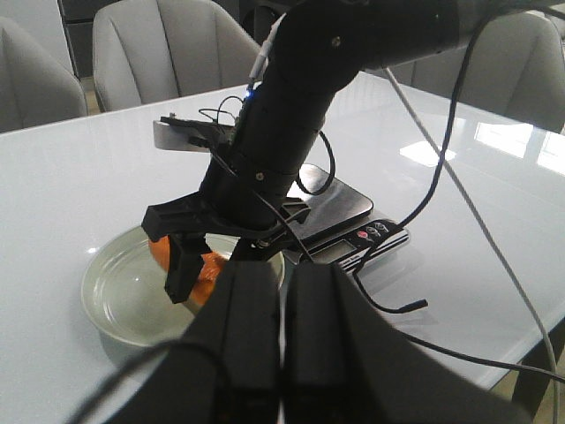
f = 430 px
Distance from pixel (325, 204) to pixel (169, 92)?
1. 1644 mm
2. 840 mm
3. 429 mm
2
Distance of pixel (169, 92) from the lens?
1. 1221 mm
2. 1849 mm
1
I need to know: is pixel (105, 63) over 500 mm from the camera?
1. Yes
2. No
1
